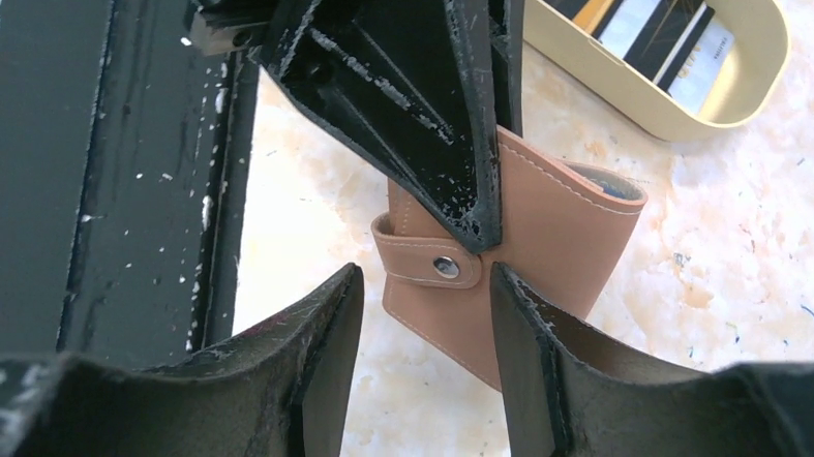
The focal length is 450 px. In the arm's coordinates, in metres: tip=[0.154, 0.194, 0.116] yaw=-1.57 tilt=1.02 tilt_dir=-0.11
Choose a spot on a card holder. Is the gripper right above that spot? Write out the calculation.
Card holder: at (741, 1)
Spot straight below the gripper: (424, 273)
Offset right in the image ≈ 0.208 m
Offset up in the image ≈ 0.168 m
Image right, in the arm's axes = (cos(yaw), sin(yaw)) = (cos(-1.57), sin(-1.57)) = (0.001, -1.000)
Image up, in the arm's axes = (-sin(yaw), cos(yaw)) = (1.000, 0.001)
Move = offset right · image right + offset up · image up = 0.208 · (0.001, -1.000) + 0.168 · (1.000, 0.001) = (0.168, -0.208) m
New position = tip + move = (0.154, 0.194) + (0.168, -0.208) = (0.322, -0.014) m
Length of the move = √(0.168² + (-0.208)²) = 0.267 m
Lined up (within 0.02 m)? 0.267 ≥ 0.02, so no
